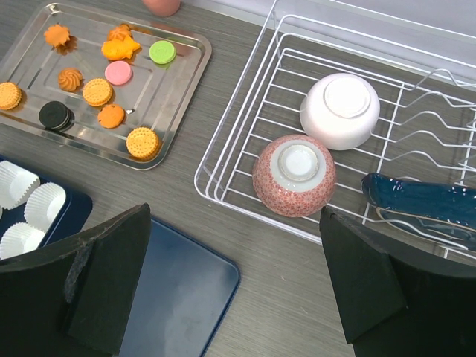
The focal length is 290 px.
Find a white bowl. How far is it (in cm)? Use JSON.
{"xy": [339, 113], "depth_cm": 37.6}
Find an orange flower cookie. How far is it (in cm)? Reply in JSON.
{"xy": [98, 89], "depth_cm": 47.5}
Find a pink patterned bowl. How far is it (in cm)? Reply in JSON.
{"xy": [294, 178], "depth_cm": 35.3}
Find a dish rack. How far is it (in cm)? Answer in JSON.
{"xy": [422, 140], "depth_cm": 43.2}
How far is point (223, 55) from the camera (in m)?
0.496
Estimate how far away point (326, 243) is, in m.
0.138
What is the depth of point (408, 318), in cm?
7.1
